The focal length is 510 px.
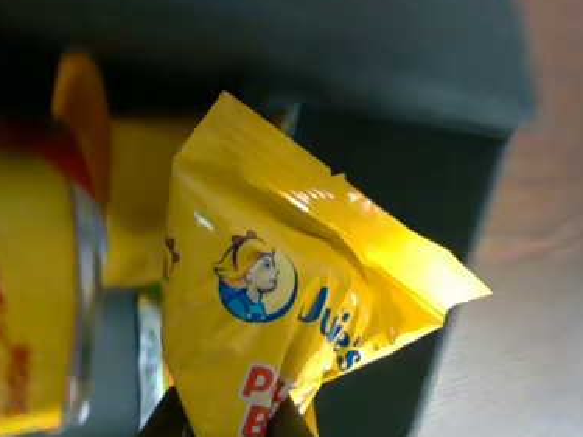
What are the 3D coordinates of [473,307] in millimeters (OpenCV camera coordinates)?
(104, 52, 309)

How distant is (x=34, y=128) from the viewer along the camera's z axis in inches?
3.48

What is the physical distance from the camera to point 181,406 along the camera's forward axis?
0.08 m

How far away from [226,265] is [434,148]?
76 mm

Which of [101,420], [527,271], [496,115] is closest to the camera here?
[496,115]

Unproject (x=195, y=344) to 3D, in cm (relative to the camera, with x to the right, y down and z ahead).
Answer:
(-1.5, 2.0, 7.7)

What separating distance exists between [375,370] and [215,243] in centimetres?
8.6

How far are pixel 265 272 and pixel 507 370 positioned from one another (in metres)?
0.33

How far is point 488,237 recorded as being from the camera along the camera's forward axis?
29.7 cm

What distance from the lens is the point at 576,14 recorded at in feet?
0.94

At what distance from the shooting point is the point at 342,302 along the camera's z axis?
0.09 metres

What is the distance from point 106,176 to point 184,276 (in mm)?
51

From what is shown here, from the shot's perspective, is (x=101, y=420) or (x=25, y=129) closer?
(x=25, y=129)

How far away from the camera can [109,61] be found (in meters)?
0.11

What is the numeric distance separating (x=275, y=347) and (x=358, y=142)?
8.9 centimetres

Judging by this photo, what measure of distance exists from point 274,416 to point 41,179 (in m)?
0.05

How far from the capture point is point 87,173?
8.8cm

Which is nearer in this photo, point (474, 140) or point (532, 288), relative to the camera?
point (474, 140)

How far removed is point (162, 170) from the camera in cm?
12.6

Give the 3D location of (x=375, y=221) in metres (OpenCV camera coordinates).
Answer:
(0.015, 0.001, 0.095)

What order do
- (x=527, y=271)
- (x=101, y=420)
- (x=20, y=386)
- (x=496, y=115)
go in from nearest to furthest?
1. (x=20, y=386)
2. (x=496, y=115)
3. (x=101, y=420)
4. (x=527, y=271)

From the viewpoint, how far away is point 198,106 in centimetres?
13.5

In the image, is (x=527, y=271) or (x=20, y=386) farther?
(x=527, y=271)
